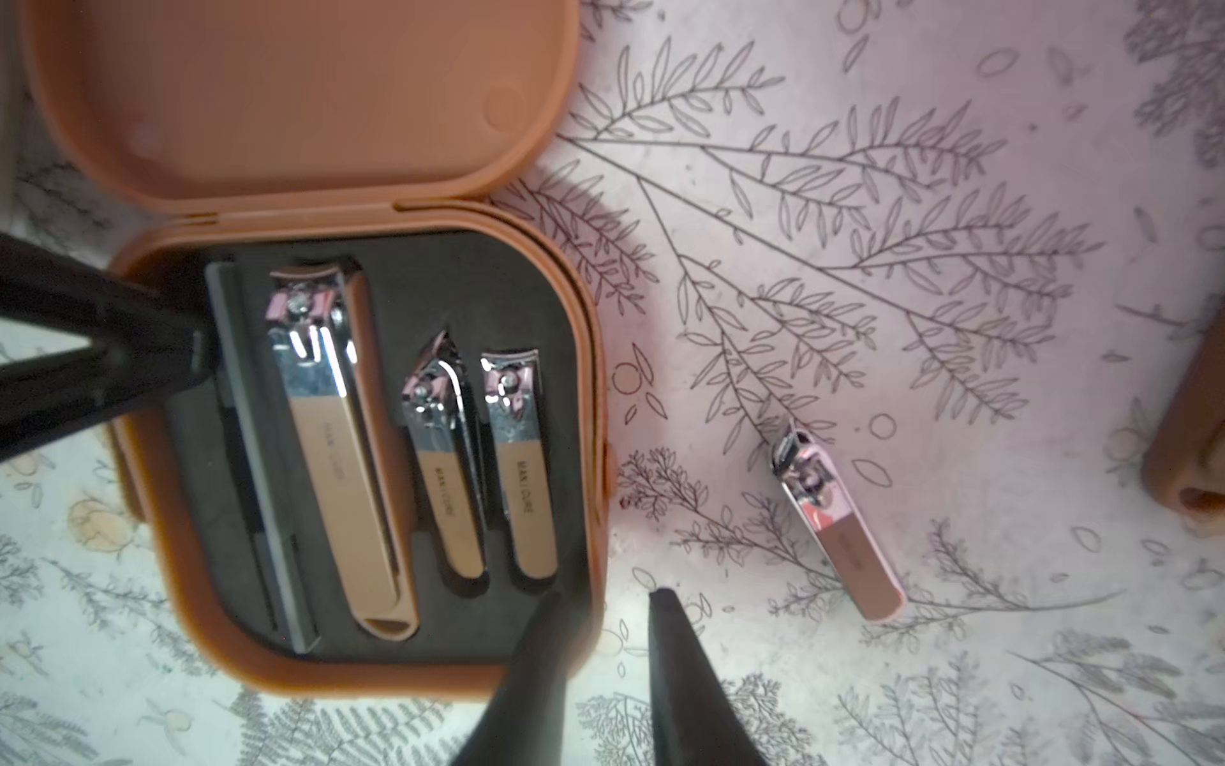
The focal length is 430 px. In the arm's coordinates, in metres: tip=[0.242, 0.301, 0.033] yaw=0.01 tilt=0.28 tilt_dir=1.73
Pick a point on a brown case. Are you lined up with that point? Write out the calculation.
Brown case: pixel (270, 120)
Going straight down, the gripper lands at: (609, 603)
Offset right in the picture ~ -0.071 m
Offset up in the picture ~ 0.100 m
Picture right, in the arm's axes = (cos(yaw), sin(yaw)) = (cos(0.01), sin(0.01)) = (1.000, 0.010)
Picture up, in the arm's axes = (-sin(yaw), cos(yaw)) = (-0.010, 1.000)
Move = offset right * picture right + offset up * picture up = -0.071 * (1.000, 0.010) + 0.100 * (-0.010, 1.000) = (-0.072, 0.099) m
Target = tip + move = (0.242, 0.301) + (-0.072, 0.099) = (0.170, 0.400) m
Length of the move = sqrt((-0.072)**2 + 0.099**2) = 0.122 m
Lined up (within 0.02 m)? 0.122 >= 0.02, so no
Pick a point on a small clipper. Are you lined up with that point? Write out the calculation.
Small clipper: pixel (806, 472)
Going straight down, the gripper lands at: (609, 603)
Offset right in the picture ~ 0.043 m
Offset up in the picture ~ 0.030 m
Picture right, in the arm's axes = (cos(yaw), sin(yaw)) = (cos(0.01), sin(0.01)) = (1.000, 0.010)
Picture up, in the arm's axes = (-sin(yaw), cos(yaw)) = (-0.010, 1.000)
Move = offset right * picture right + offset up * picture up = 0.043 * (1.000, 0.010) + 0.030 * (-0.010, 1.000) = (0.043, 0.030) m
Target = tip + move = (0.242, 0.301) + (0.043, 0.030) = (0.285, 0.331) m
Length of the move = sqrt(0.043**2 + 0.030**2) = 0.052 m
Lined up (within 0.02 m)? 0.052 >= 0.02, so no
